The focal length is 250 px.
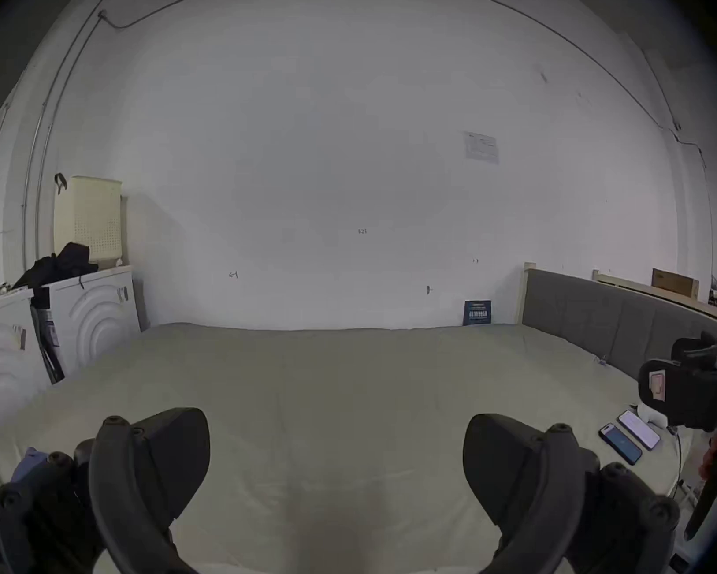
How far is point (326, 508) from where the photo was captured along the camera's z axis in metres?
0.285

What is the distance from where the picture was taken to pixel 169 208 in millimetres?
1047

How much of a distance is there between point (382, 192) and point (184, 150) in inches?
42.70

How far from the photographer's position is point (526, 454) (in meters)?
0.051

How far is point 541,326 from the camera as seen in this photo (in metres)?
1.042

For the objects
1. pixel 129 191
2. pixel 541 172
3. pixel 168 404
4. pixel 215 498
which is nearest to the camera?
pixel 215 498

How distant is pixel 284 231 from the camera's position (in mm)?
1133

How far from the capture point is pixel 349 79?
1.018 m

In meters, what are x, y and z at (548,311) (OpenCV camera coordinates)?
(0.939, 0.106, 1.005)

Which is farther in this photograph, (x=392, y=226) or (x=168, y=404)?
(x=392, y=226)

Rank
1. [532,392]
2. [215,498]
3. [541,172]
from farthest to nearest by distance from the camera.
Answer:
[541,172] > [532,392] > [215,498]

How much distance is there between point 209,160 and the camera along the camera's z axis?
102.5 centimetres

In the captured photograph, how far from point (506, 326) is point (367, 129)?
1.218 m

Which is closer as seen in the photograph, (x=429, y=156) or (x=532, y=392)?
(x=532, y=392)

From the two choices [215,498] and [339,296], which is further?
[339,296]

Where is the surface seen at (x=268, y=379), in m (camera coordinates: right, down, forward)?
(-0.263, 0.272, 0.671)

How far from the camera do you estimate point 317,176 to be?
1100 millimetres

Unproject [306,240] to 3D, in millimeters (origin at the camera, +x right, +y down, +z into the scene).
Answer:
(-245, -223, 1149)

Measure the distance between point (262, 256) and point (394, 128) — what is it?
3.000 ft

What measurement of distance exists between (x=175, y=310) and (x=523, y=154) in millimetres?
2220

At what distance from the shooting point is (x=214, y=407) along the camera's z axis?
500 mm

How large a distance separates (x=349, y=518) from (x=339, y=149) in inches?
51.21

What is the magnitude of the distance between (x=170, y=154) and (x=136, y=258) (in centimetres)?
62.3
